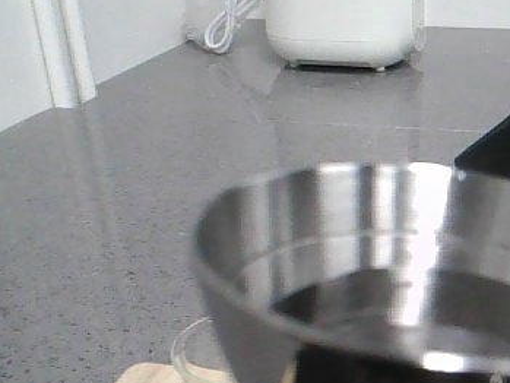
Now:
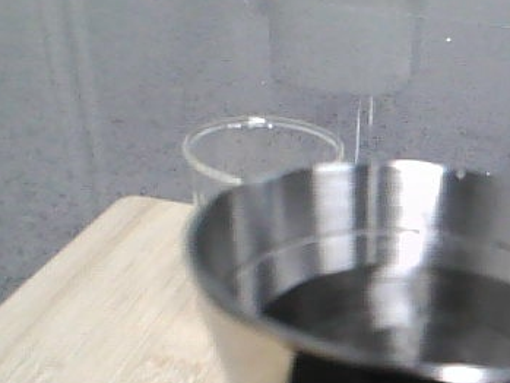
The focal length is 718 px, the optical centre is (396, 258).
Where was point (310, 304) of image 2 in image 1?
moved
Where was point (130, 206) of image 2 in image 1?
[139, 374]
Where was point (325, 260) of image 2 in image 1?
moved
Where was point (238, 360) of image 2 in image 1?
moved
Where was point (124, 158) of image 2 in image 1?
[136, 313]
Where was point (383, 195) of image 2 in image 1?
moved
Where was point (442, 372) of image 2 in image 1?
moved
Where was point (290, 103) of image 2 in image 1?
hidden
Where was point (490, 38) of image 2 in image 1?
hidden
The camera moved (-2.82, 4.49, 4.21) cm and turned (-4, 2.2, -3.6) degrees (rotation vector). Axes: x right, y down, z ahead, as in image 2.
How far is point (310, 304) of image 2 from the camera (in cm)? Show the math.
Same point in image 1: it moved, so can't triangulate
Estimated depth ≈ 10.0 cm
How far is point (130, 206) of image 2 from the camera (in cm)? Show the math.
Same point in image 1: (139, 374)
Lens distortion: small
Corrected for the turn = (139, 374) rotated by (4, -2.2, 3.6) degrees = (104, 307)
Shift in y = 307 − 206 = 101 px
Pixels from centre = 307 − 258 = 49 px
Depth = (focal length × move down − pixels from centre × move ahead) / shift = (718 × 4.49 − 49 × 4.21) / 101 = (3223.82 − 206.29) / 101 = 3017.53 / 101 = 29.9 cm
